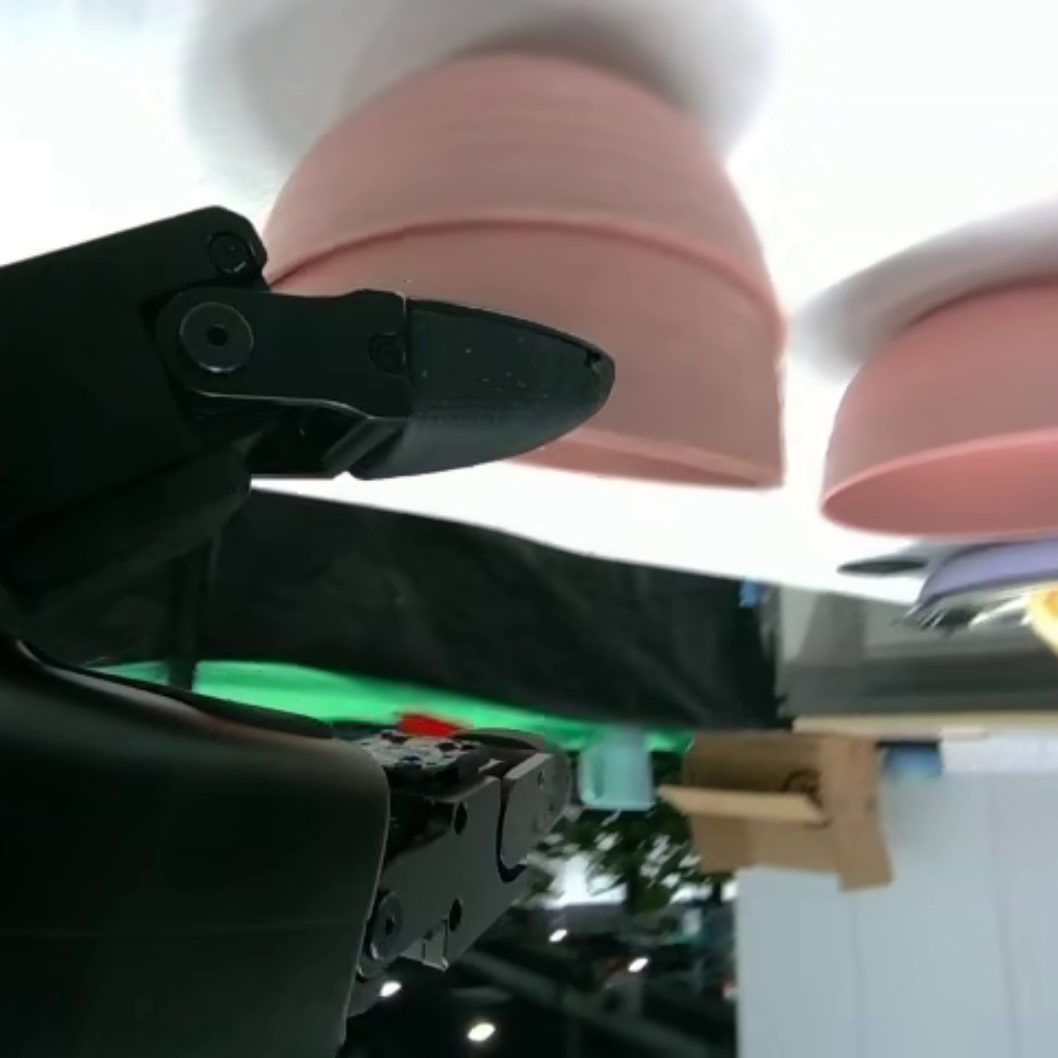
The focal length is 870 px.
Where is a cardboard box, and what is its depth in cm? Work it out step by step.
Pixel: (772, 799)
Edge pixels: (668, 801), (879, 815)
Size in pixels = √((879 - 668)² + (815 - 801)²) = 211 px
Actual size ≈ 42.8 cm
Distance = focal length × actual size / size in pixels = 870 × 42.8 / 211 = 176.5 cm
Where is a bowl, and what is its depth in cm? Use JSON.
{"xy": [968, 435], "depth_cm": 22.9}
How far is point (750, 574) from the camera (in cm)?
62.7
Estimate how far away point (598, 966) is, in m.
4.955
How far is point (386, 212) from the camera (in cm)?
13.8
